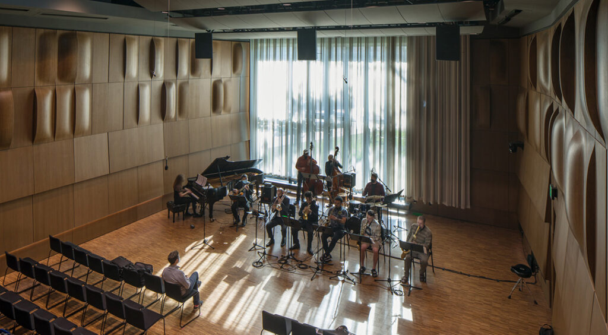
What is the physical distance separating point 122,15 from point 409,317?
26.5 feet

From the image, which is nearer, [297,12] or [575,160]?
[575,160]

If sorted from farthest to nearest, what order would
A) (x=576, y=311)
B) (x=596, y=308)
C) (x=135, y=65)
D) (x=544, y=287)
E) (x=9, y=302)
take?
(x=135, y=65) → (x=544, y=287) → (x=9, y=302) → (x=576, y=311) → (x=596, y=308)

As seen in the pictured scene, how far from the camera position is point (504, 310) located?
7664mm

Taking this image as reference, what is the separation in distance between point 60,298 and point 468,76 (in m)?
10.1

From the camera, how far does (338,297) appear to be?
814cm

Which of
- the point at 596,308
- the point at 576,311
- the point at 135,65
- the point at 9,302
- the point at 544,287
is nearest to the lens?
the point at 596,308

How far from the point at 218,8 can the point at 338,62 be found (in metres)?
4.58

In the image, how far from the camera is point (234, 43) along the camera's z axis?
14.6m

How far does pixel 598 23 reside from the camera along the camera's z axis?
3838 mm

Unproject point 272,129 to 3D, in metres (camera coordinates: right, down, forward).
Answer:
(-1.04, -1.27, 15.34)

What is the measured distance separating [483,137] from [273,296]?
687cm

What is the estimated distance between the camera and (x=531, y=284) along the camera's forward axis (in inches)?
339

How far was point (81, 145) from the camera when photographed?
404 inches

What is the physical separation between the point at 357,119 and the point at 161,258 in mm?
6822

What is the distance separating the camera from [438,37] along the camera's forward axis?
8938 mm

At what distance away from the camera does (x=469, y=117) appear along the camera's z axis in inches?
461

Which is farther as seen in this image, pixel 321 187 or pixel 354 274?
pixel 321 187

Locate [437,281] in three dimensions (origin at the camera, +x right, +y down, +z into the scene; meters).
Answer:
(2.53, 2.16, 8.74)

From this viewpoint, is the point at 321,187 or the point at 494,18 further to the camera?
the point at 321,187

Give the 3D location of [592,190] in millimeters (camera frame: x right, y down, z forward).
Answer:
(2675, 212, 4270)

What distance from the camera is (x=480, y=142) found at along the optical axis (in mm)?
11727

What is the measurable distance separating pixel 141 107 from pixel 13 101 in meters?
3.32
